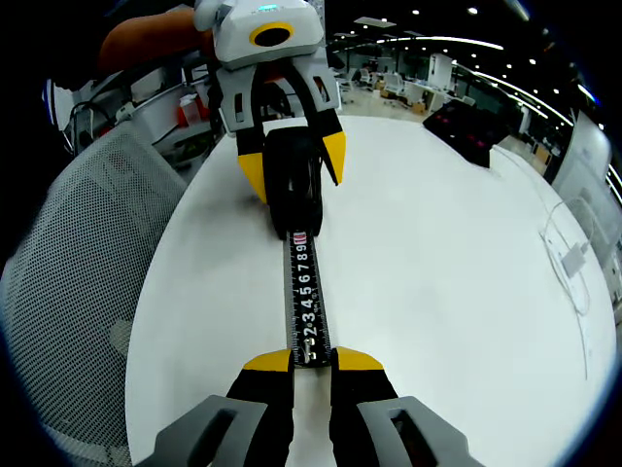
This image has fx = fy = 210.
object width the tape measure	2 centimetres.
